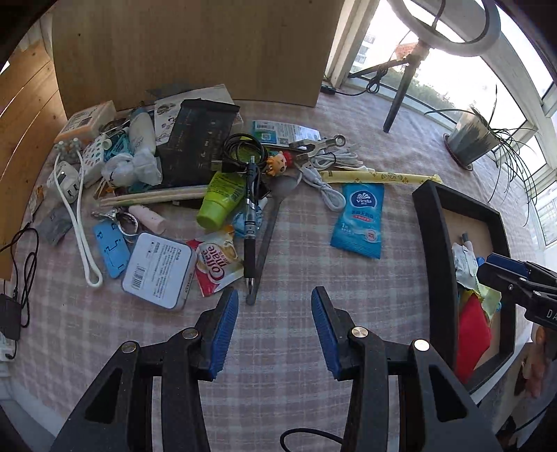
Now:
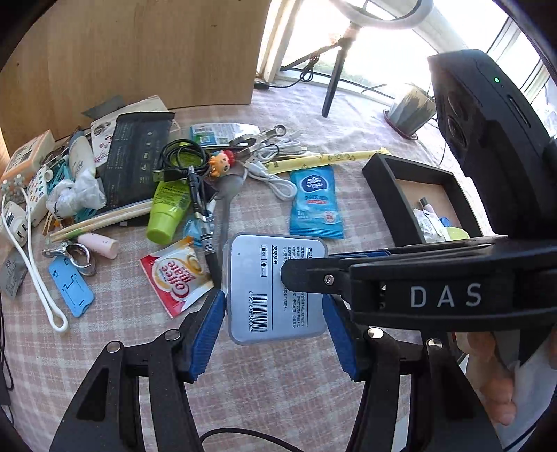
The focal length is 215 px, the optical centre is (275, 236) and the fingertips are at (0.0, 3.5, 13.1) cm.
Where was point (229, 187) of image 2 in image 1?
[282, 188]
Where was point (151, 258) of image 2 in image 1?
[196, 242]
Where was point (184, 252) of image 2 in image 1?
[224, 239]
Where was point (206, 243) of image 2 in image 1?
[248, 228]
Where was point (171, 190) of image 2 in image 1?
[226, 181]
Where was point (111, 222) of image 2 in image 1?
[164, 199]
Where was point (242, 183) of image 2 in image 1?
[295, 186]
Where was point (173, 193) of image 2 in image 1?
[227, 184]
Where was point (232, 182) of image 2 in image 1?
[286, 183]
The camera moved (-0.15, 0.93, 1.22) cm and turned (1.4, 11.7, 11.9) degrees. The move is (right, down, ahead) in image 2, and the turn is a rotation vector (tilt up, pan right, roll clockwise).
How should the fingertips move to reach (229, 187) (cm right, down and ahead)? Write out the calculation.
Match in image 1: (282, 188)
Lens distortion: small
Without the rotation = (282, 188) rotated by (-1.4, -11.7, -11.9) degrees = (228, 197)
Parallax in y = 197 - 187 = 10 px
Pixels from centre = 197 - 236 = -39 px
Depth = (focal length * move down - pixels from centre * move ahead) / parallax = (215 * 0.93 - (-39) * 1.22) / 10 = (199.95 - (-47.58)) / 10 = 247.53 / 10 = 24.8 cm
Right of the camera ≈ -5.4 cm
Down from the camera ≈ -5.8 cm
Offset = (right, down, depth) - fingertips = (-5.4, -5.8, 24.8) - (0.0, 3.5, 13.1) = (-5.4, -9.3, 11.7) cm
If I closed now, would that point be between the fingertips? no
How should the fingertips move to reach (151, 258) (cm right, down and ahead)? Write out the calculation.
Match in image 1: (196, 242)
Lens distortion: too large to triangulate
Depth ≈ 17.9 cm
Right of the camera ≈ -11.8 cm
Down from the camera ≈ 2.2 cm
Offset = (right, down, depth) - fingertips = (-11.8, 2.2, 17.9) - (0.0, 3.5, 13.1) = (-11.8, -1.3, 4.8) cm
If I closed now, would that point be between the fingertips? no
